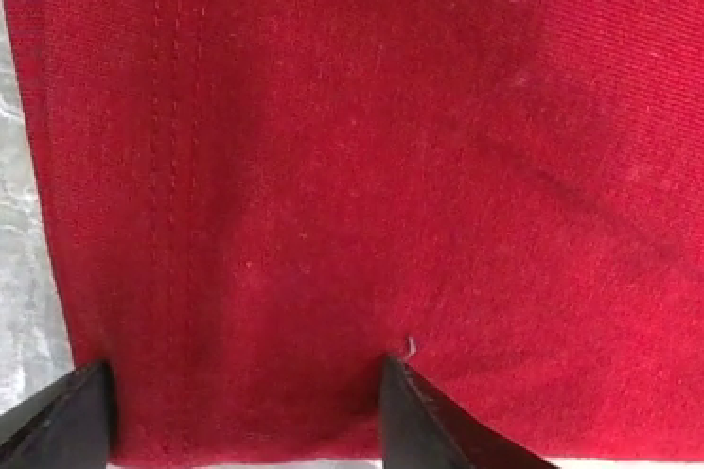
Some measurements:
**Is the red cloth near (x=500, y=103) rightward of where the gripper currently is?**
yes

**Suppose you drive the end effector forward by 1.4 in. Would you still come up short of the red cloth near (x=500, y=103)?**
no

